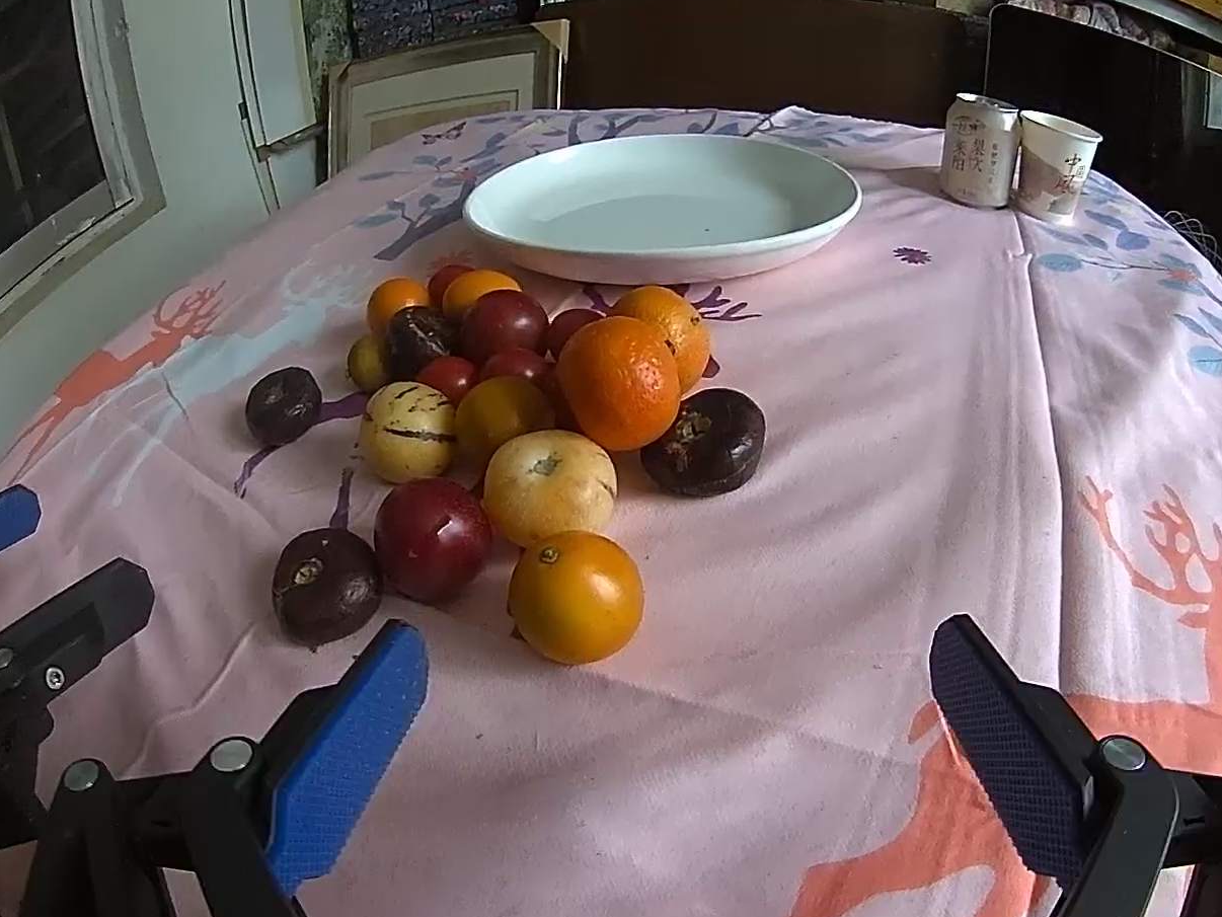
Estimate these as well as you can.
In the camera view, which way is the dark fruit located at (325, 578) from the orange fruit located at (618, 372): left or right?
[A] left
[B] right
[A] left
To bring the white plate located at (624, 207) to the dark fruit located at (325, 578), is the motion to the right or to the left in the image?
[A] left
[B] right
[A] left
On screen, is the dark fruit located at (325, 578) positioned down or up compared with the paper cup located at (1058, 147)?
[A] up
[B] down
[B] down
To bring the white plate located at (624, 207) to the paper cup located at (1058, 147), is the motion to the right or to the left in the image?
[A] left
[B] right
[B] right
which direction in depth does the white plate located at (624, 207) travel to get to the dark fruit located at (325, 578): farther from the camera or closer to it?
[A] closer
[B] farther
[A] closer
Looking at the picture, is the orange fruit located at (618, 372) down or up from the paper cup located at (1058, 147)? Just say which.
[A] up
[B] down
[B] down
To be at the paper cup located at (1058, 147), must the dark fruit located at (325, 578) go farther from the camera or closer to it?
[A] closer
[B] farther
[B] farther
